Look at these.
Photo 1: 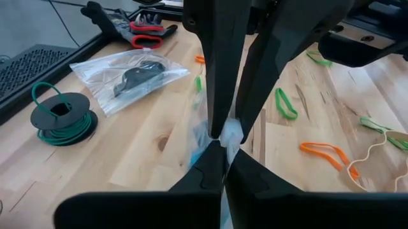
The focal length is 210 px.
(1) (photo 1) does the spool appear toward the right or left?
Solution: Left
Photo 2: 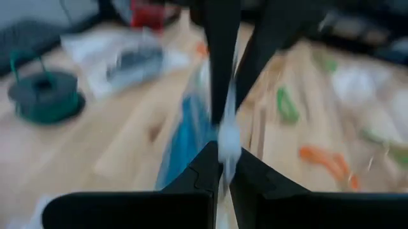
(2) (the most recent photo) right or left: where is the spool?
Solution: Left
